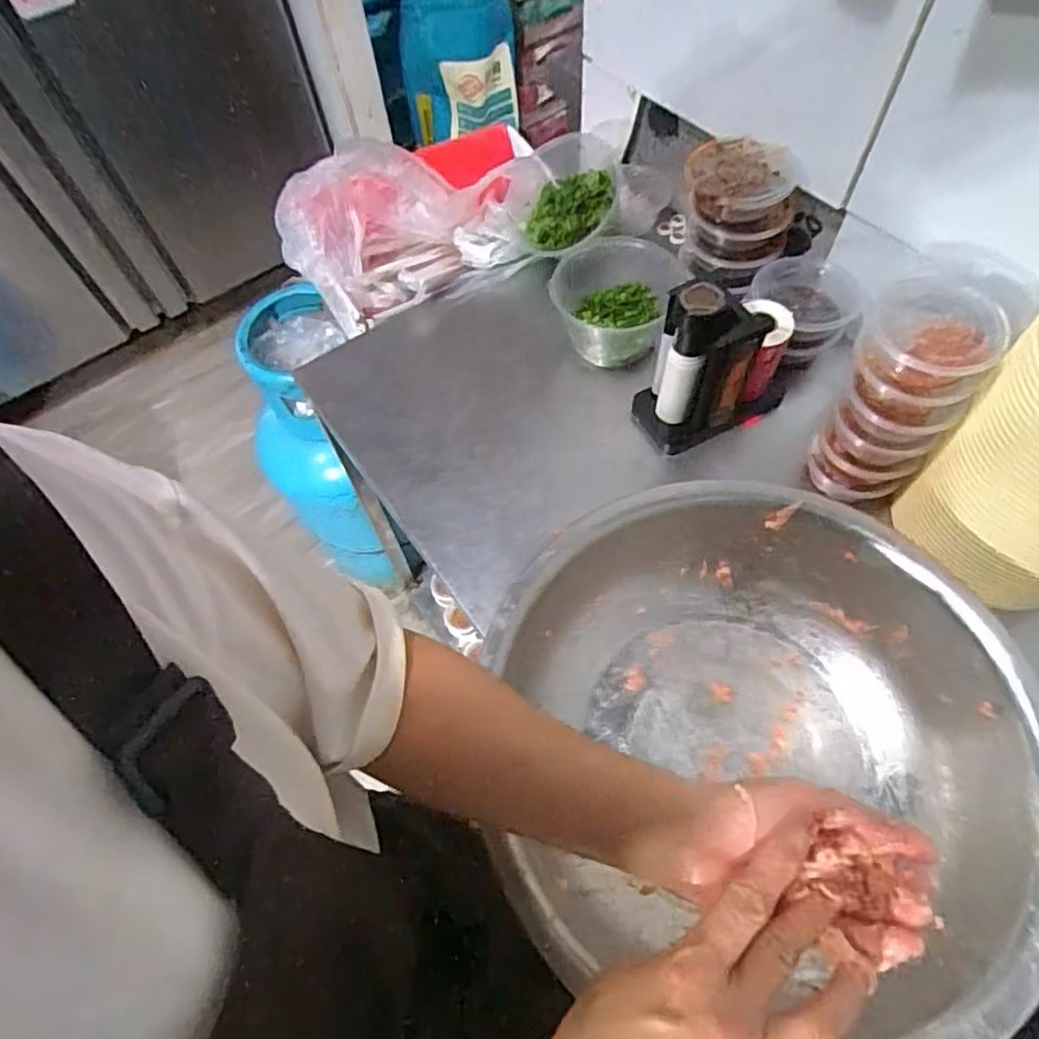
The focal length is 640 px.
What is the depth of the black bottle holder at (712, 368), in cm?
61.5
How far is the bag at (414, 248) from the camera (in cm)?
81.1
